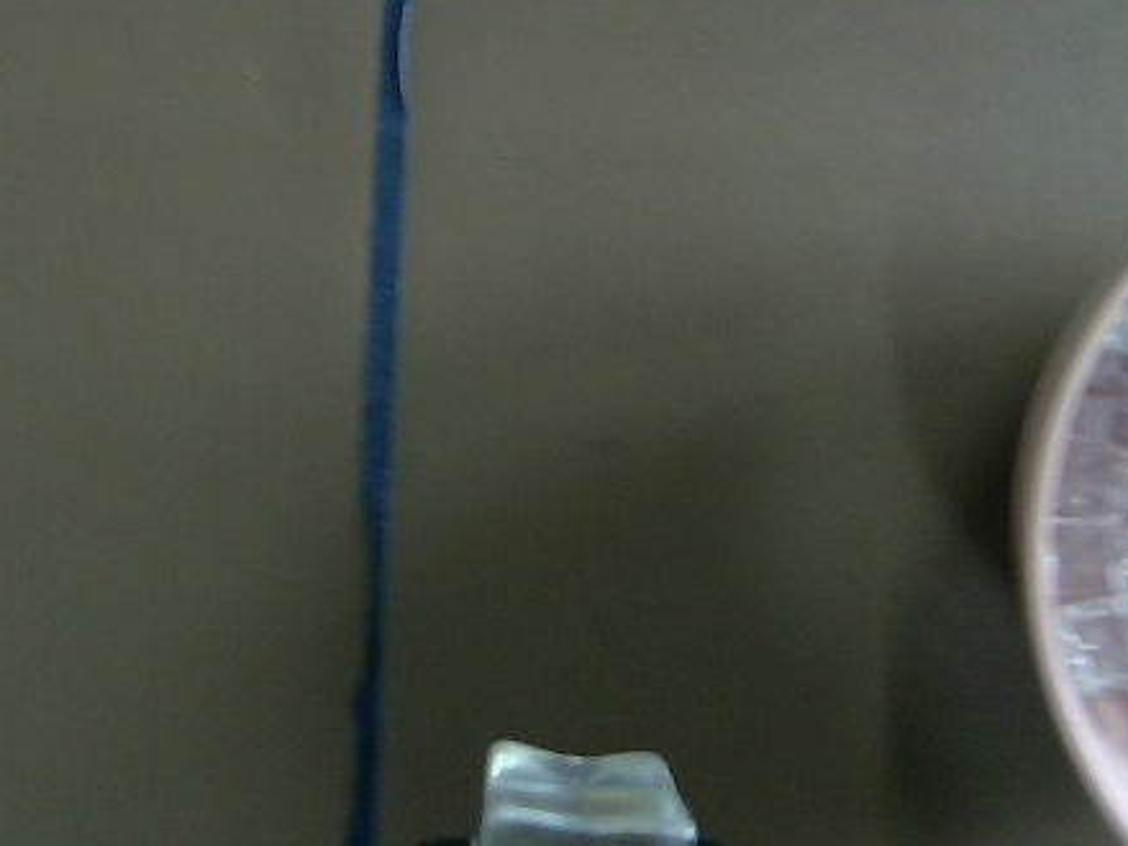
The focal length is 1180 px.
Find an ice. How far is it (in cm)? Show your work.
Location: (572, 821)
Endpoints: (483, 816), (688, 816)
Size in pixels = 688 - 483 = 205 px
Real size ≈ 2.7 cm
Depth = focal length * real size / size in pixels = 1180 * 2.7 / 205 = 15.5 cm
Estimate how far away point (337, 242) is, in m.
0.37
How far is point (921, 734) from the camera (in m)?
0.34
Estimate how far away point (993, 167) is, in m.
0.33
